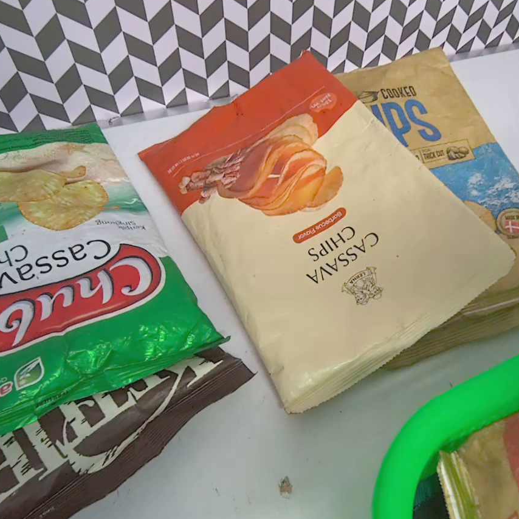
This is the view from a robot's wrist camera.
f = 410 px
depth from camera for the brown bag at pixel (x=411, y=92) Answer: ~42.8 centimetres
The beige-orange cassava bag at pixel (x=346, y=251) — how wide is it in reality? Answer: ~19.0 centimetres
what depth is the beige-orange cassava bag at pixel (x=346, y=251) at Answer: ~33.1 centimetres
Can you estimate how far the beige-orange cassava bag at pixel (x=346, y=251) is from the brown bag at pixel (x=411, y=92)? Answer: ~21.1 centimetres
